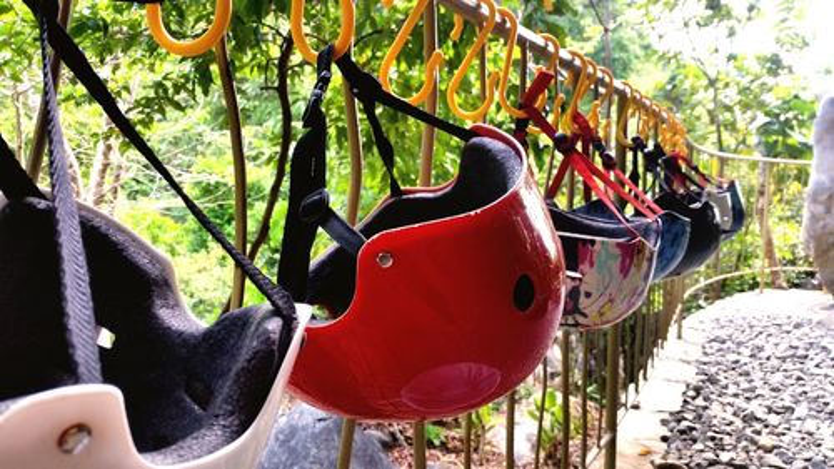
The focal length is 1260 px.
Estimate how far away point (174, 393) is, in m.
0.94
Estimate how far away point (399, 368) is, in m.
1.06
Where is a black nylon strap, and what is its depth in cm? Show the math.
Position in the image: (69, 239)
Edges: (39, 19), (89, 383)
Apparent span = sqrt((89 - 39)^2 + (383 - 19)^2) = 367 px
Actual span: about 22.9 cm
Distance from the camera = focal length * actual span / apparent span = 1260 * 22.9 / 367 = 78.6 cm
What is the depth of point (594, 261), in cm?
145.3
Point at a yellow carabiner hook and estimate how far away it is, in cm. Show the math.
Position in the image: (509, 64)
Edges: (506, 9), (509, 114)
Apparent span = sqrt((509 - 506)^2 + (114 - 9)^2) = 105 px
Actual span: about 12.5 cm
Distance from the camera = focal length * actual span / apparent span = 1260 * 12.5 / 105 = 150.0 cm
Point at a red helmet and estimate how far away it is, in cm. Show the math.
Position in the image: (436, 289)
Edges: (359, 416), (519, 146)
Apparent span = sqrt((519 - 359)^2 + (416 - 146)^2) = 314 px
Actual span: about 26.4 cm
Distance from the camera = focal length * actual span / apparent span = 1260 * 26.4 / 314 = 105.9 cm
